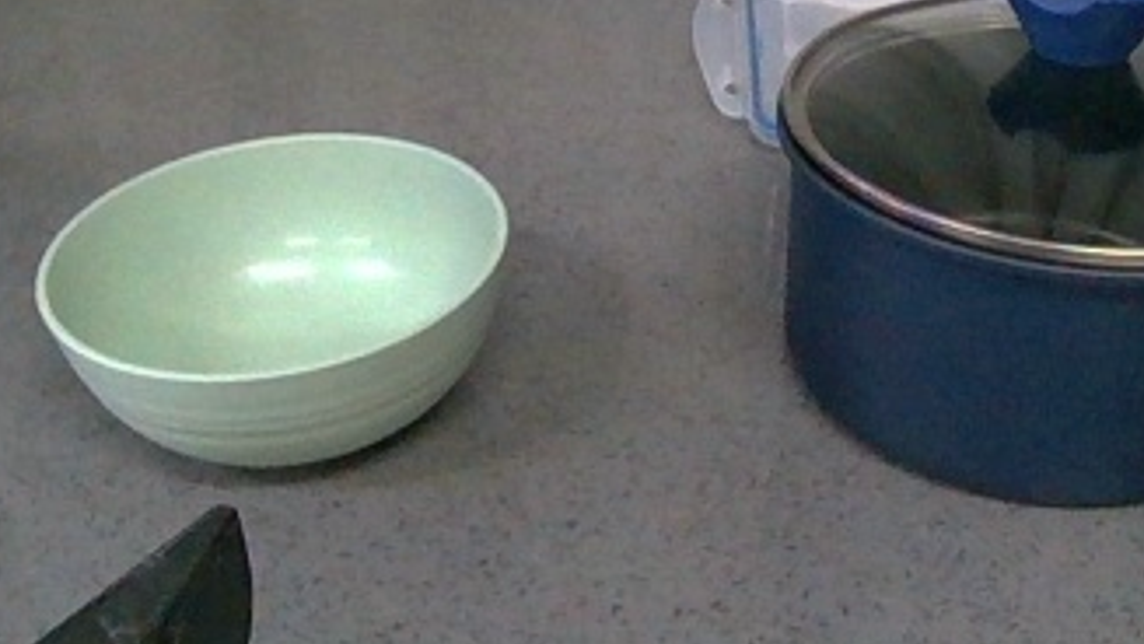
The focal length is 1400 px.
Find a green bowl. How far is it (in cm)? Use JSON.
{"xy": [271, 302], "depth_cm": 46.1}
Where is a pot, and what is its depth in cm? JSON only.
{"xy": [984, 320], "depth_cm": 36.1}
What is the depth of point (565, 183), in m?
0.55
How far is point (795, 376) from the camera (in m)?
0.44
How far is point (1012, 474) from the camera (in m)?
0.39
